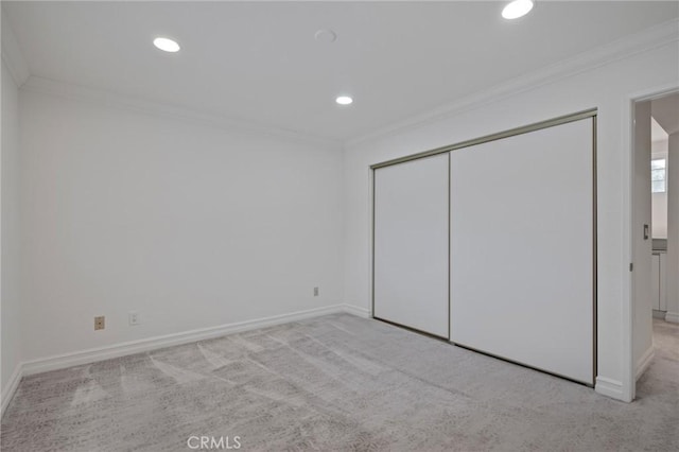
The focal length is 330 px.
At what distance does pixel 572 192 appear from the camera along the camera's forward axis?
2.56 meters

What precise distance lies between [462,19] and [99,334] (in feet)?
12.6

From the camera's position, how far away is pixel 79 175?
9.64ft

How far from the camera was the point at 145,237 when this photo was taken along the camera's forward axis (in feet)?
10.7

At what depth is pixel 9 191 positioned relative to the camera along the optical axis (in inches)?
94.4

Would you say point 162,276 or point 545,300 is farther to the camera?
point 162,276

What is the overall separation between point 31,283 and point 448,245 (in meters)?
3.79

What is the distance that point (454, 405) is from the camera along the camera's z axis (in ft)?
7.27

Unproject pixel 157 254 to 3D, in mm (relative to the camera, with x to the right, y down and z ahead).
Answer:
(-1835, 284, 3318)

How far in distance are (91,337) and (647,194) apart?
5014 millimetres

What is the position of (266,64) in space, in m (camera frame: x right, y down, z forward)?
(-0.56, -1.25, 2.55)

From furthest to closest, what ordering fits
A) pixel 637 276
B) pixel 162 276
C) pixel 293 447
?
pixel 162 276 > pixel 637 276 > pixel 293 447

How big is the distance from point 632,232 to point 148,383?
371cm

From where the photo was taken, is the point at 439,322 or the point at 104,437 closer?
the point at 104,437

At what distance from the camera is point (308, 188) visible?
14.7 feet

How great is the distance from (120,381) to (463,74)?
3690mm

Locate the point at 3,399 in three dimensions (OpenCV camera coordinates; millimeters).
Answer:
(-2194, 1133, 2150)

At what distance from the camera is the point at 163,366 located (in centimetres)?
285

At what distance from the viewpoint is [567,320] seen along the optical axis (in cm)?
259

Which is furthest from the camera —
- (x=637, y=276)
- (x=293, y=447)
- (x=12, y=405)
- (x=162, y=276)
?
(x=162, y=276)

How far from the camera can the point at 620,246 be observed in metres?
2.30

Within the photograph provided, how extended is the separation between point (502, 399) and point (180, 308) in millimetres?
3044
